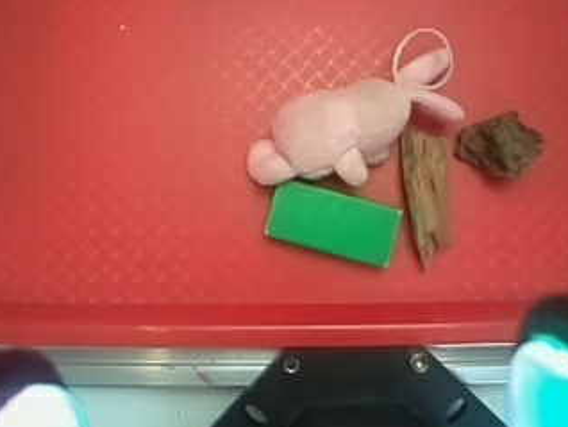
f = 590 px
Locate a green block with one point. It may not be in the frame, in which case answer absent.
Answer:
[333, 224]
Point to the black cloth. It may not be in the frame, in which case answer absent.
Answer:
absent
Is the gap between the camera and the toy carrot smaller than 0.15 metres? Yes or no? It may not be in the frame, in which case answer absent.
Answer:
absent
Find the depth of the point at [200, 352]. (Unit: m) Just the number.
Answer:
0.313
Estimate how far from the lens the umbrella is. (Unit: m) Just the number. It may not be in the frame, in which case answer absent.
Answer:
absent
